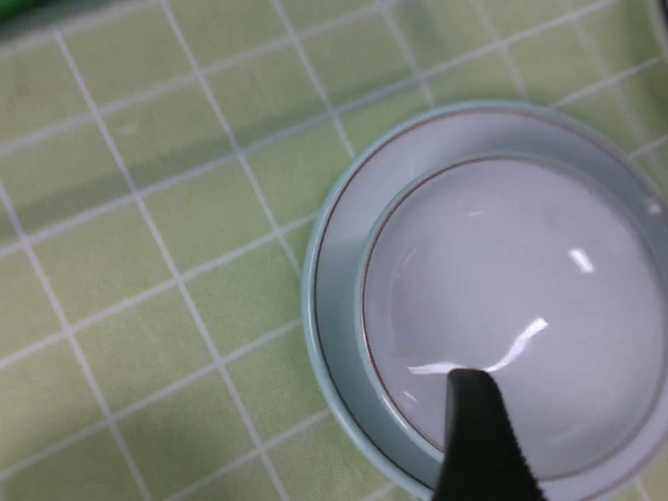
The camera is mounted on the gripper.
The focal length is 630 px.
Judging by eye, the spot at pixel column 101, row 264 is 25 cm from the camera.
The spot at pixel column 607, row 207 sits 28 cm from the camera.
The distance from the camera to the spot at pixel column 193, row 283 is 26 cm.
